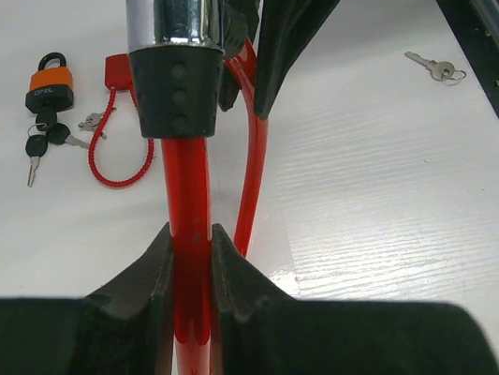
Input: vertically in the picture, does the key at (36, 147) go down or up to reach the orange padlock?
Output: Up.
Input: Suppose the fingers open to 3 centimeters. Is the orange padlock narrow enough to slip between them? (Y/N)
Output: N.
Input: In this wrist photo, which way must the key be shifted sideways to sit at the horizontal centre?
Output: Right.
